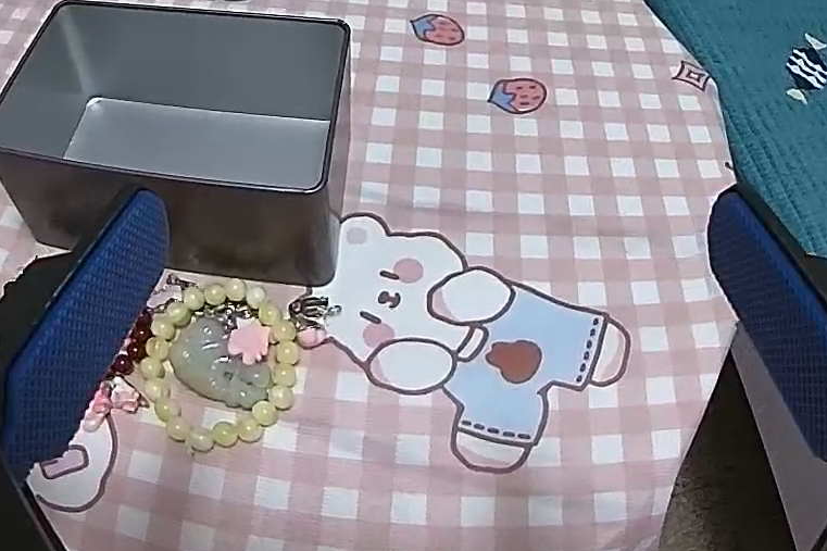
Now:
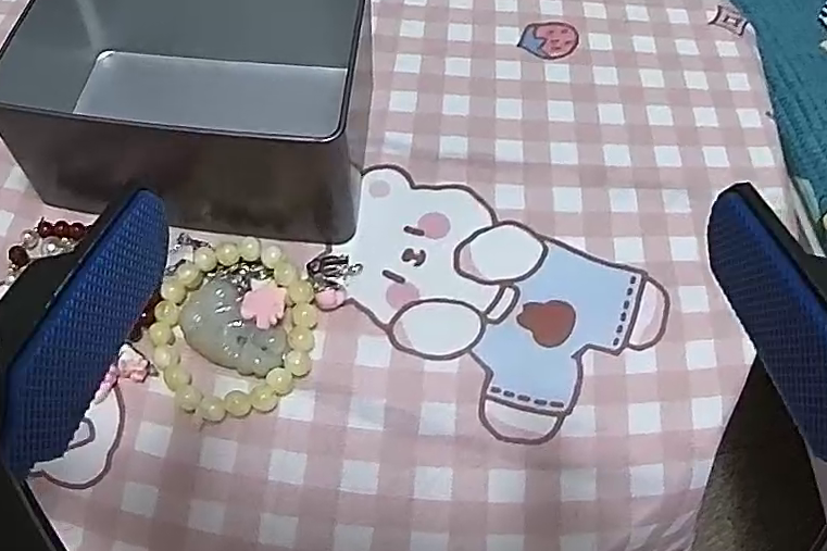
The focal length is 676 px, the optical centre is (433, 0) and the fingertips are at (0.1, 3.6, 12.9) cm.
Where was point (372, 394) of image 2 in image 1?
[351, 426]
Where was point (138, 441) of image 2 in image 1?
[130, 468]
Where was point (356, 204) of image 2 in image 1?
[335, 250]
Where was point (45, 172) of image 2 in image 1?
[39, 212]
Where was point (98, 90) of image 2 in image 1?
[89, 136]
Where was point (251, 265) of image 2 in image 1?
[237, 305]
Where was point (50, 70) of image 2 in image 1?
[42, 114]
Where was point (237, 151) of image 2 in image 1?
[224, 199]
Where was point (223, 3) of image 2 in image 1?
[209, 57]
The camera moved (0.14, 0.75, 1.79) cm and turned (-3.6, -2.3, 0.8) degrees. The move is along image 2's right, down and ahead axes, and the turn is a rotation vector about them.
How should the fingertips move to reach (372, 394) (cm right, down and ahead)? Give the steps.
In image 1: (351, 426)
Lens distortion: too large to triangulate
Depth ≈ 20.4 cm
Right of the camera ≈ -2.1 cm
Down from the camera ≈ 13.6 cm
From the fingertips = (right, down, depth) − fingertips = (-2.1, 13.6, 20.4) − (0.1, 3.6, 12.9) = (-2.2, 10.0, 7.5) cm
Would the fingertips close on that exact spot? no
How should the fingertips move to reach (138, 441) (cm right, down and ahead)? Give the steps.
In image 1: (130, 468)
Lens distortion: too large to triangulate
Depth ≈ 18.1 cm
Right of the camera ≈ -10.3 cm
Down from the camera ≈ 15.4 cm
From the fingertips = (right, down, depth) − fingertips = (-10.3, 15.4, 18.1) − (0.1, 3.6, 12.9) = (-10.4, 11.8, 5.2) cm
Would the fingertips close on that exact spot? no
